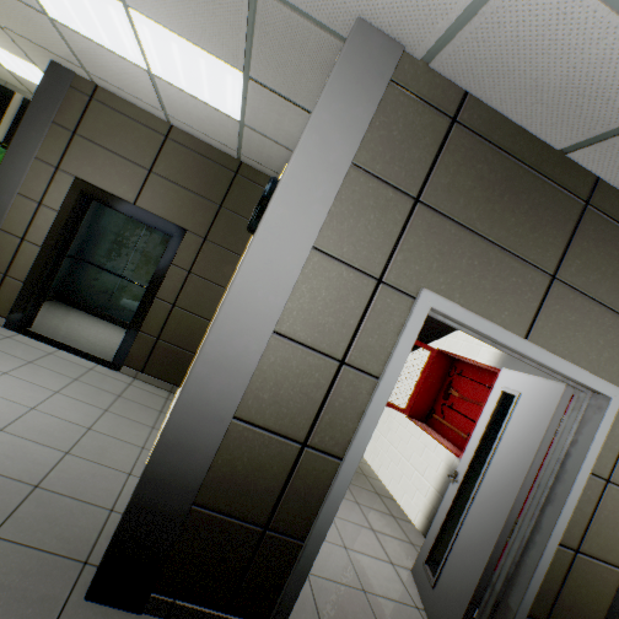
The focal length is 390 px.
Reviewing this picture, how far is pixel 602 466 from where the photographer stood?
2611 mm

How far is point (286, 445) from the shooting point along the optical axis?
7.10 feet

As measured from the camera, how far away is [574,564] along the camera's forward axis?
263 cm

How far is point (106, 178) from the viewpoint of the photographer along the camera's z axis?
5.02 meters

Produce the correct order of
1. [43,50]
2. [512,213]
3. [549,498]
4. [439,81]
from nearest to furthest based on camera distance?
[439,81] < [512,213] < [549,498] < [43,50]

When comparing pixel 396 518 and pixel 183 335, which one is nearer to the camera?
pixel 396 518

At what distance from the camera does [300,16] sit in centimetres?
221

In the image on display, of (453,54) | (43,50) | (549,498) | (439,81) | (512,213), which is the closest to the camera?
(453,54)

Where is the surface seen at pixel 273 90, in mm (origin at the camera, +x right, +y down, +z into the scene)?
(-298, -1786, 3161)

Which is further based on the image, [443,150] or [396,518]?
[396,518]

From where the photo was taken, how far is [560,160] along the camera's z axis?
2.37m

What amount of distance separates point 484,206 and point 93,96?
199 inches

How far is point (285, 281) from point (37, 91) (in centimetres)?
493

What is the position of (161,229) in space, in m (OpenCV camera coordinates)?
(-1.98, -1.07, 5.18)

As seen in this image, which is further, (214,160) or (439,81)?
(214,160)

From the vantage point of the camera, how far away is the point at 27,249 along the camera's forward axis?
4904 millimetres

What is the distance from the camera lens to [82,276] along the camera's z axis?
7.38 meters

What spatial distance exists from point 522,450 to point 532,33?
260 cm

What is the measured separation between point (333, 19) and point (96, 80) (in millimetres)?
4041

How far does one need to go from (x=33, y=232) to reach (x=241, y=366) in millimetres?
4428

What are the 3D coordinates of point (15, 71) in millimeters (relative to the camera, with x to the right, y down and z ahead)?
(-4650, -3756, 6059)

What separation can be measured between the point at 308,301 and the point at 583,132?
5.72 feet

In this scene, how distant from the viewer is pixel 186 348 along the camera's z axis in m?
5.40
